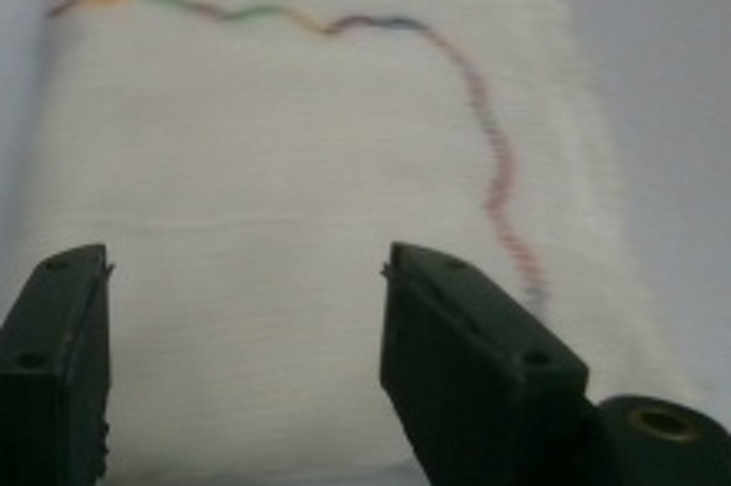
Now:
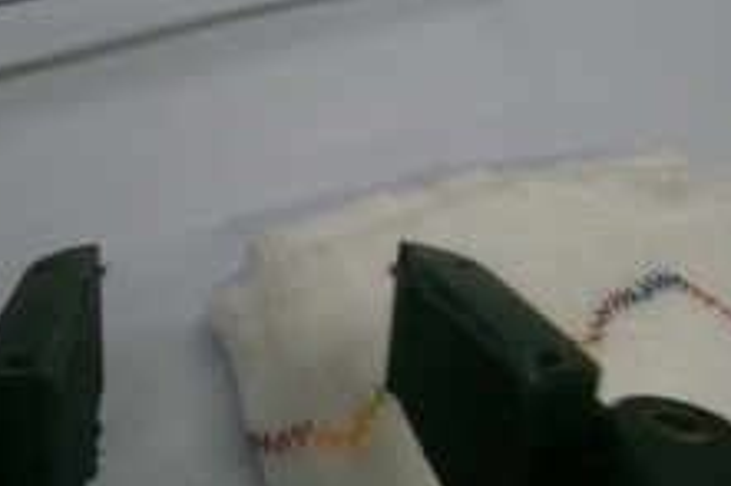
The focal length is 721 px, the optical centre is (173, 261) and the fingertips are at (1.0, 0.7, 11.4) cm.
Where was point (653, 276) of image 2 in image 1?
[399, 17]
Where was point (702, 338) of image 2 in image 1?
[422, 74]
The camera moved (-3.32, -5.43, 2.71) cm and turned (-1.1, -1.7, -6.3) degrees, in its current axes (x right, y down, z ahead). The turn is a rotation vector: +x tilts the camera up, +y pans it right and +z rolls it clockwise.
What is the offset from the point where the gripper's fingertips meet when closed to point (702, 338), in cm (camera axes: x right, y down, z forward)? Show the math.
In image 1: (422, 74)
Lens distortion: small
With the camera's turn undone = (422, 74) rotated by (1.1, 1.7, 6.3) degrees = (468, 87)
Parallax in y = 87 - 338 = -251 px
Pixels from centre = 87 - 261 = -174 px
Depth = (focal length * move down - pixels from centre * move ahead) / parallax = (721 * (-5.43) - (-174) * 2.71) / (-251) = (-3915.03 - (-471.54)) / (-251) = -3443.49 / (-251) = 13.7 cm
Right of the camera ~ 10.2 cm
Down from the camera ~ 1.5 cm
From the fingertips = (right, down, depth) - fingertips = (10.2, 1.5, 13.7) - (1.0, 0.7, 11.4) = (9.2, 0.8, 2.3) cm
Between the fingers? no
